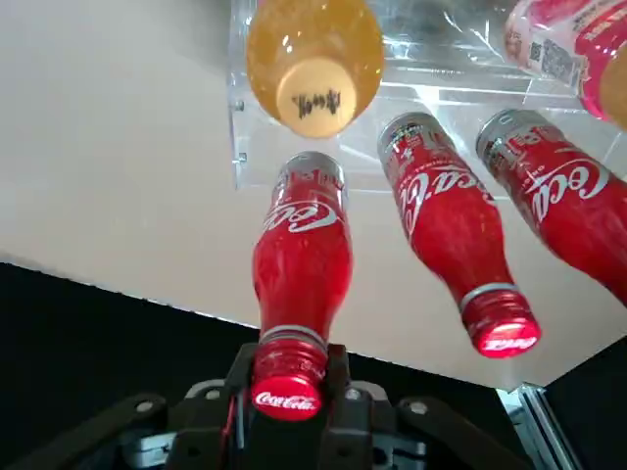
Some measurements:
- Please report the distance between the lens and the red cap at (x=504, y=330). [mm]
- Somewhere near 153 mm.
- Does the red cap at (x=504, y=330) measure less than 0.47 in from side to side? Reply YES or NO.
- NO
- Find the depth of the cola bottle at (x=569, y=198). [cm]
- Its depth is about 20.4 cm.
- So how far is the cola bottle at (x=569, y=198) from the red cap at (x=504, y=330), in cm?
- That's roughly 9.9 cm.
